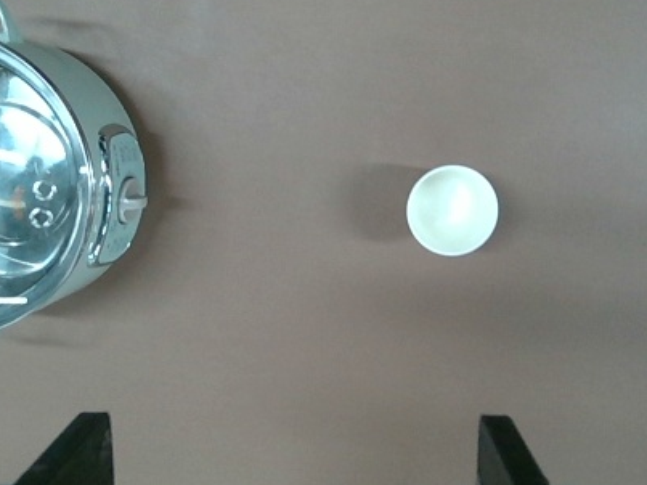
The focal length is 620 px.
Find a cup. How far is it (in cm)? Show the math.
Pixel: (451, 203)
Opposite edges: (406, 211), (498, 211)
Size in the image = 498 - 406 = 92 px
Actual size ~ 7.7 cm
Depth = focal length * actual size / size in the image = 620 * 7.7 / 92 = 51.9 cm
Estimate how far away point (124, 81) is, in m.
0.60
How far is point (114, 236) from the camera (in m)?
0.53
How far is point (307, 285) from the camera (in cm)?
62.6
